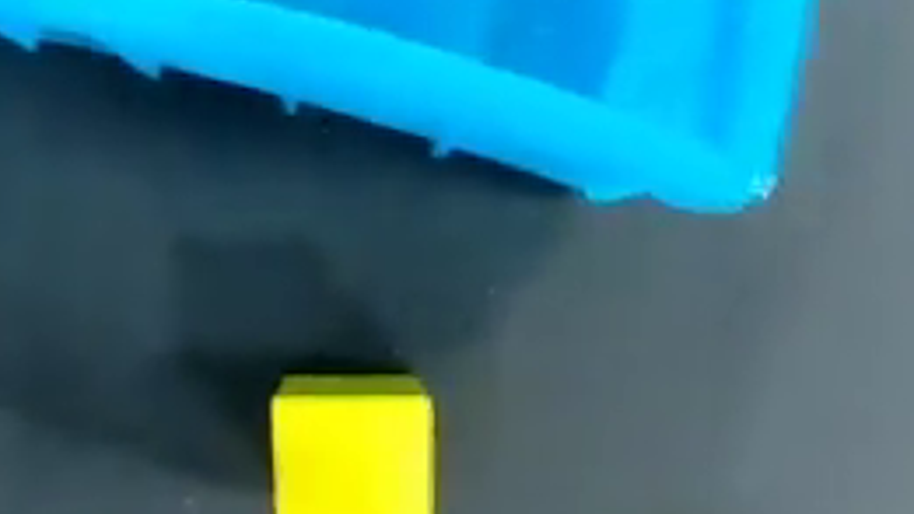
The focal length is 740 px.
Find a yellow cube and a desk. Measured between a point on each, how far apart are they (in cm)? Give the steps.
Yellow cube: pixel (355, 452), depth: about 14.1 cm
Desk: pixel (845, 323), depth: about 18.2 cm
Gap across the image: about 13.6 cm
Depth gap = 18.2 - 14.1 = 4.1 cm
Straight-line distance = sqrt(gap across the image^2 + depth gap^2) = sqrt(13.6^2 + 4.1^2) = 14.2 cm
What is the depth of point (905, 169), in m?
0.18
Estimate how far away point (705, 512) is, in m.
0.18
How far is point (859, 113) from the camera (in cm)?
18.0
